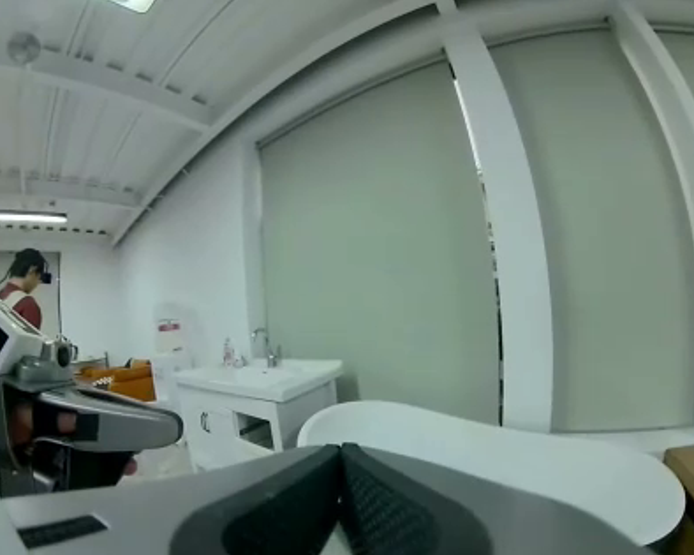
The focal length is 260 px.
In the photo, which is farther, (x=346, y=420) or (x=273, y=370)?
(x=273, y=370)

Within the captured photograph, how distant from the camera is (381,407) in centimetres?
110.6

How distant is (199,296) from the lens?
7.239 ft

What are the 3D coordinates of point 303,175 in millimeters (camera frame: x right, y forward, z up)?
(-301, 1838, 723)

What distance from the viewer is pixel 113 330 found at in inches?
135.75

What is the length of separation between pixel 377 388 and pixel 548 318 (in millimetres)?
1000

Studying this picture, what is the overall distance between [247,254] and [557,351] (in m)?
1.995

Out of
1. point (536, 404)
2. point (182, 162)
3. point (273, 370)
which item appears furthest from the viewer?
point (182, 162)

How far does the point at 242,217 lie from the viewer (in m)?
1.935

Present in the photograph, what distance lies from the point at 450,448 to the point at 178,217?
2990mm

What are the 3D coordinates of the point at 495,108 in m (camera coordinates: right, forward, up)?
(0.704, 1.102, 0.835)

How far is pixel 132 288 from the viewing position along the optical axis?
3211mm

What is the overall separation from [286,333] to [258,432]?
2.528ft

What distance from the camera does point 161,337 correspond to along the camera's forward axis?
80.05 inches

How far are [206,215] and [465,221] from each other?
6.743 feet

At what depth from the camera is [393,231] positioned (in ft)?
4.884

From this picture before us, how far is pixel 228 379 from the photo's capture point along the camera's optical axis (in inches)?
48.74

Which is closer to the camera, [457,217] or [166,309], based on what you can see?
[457,217]

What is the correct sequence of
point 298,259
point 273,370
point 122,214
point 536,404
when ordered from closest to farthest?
1. point 536,404
2. point 273,370
3. point 298,259
4. point 122,214

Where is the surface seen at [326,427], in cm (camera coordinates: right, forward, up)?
(-8.2, 93.8, -58.6)

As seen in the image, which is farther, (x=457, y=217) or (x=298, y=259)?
(x=298, y=259)

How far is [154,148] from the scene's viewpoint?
7.189ft

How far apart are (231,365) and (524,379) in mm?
1704
